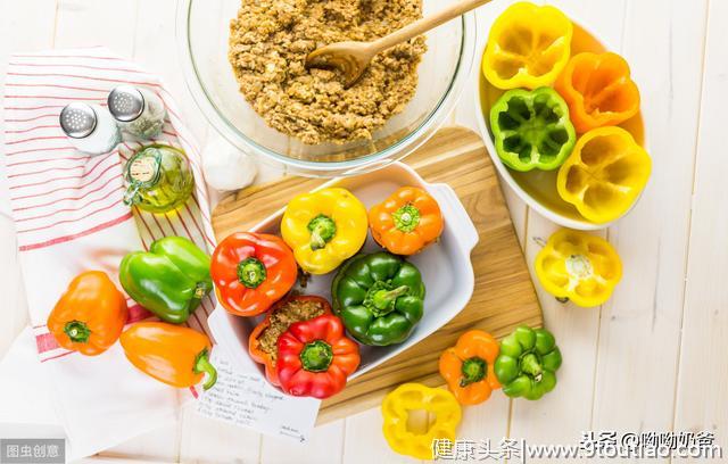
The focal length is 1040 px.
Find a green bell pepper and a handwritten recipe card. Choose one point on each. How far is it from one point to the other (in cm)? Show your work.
Green bell pepper: at (379, 298), depth ≈ 99.0 cm
Handwritten recipe card: at (256, 403), depth ≈ 108.9 cm
Gap in the image plane ≈ 17.3 cm
Depth gap = 108.9 - 99.0 = 9.9 cm
Straight-line distance = sqrt(gap in the image plane^2 + depth gap^2) = sqrt(17.3^2 + 9.9^2) = 19.9 cm
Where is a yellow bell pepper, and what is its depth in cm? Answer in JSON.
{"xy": [604, 174], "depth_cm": 104.3}
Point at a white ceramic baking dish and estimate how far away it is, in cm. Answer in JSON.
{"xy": [431, 265], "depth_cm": 105.5}
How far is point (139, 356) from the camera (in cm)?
104.7
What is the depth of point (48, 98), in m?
1.076
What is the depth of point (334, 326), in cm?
100.3
